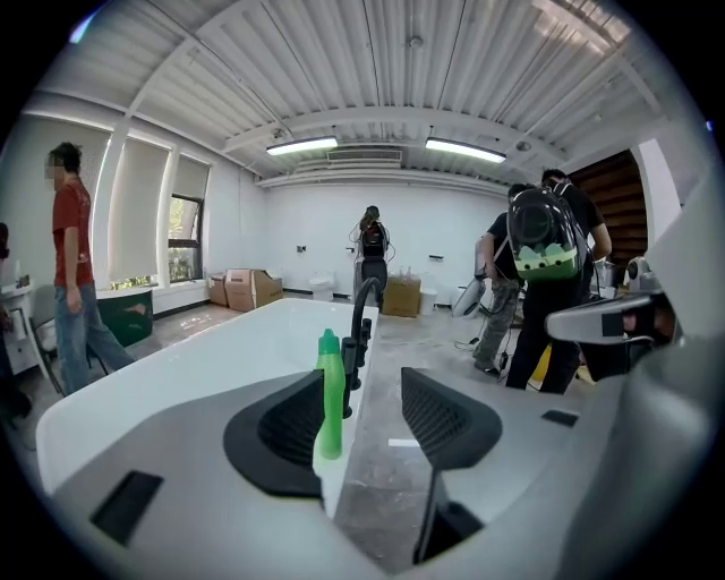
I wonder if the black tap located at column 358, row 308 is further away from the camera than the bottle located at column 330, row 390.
yes
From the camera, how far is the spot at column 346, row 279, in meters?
3.462 meters
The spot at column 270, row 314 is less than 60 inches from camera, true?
yes
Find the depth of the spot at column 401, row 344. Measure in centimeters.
176.8 centimeters
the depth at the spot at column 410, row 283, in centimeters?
255.9 centimeters
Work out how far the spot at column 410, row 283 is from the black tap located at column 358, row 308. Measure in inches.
89.9 inches
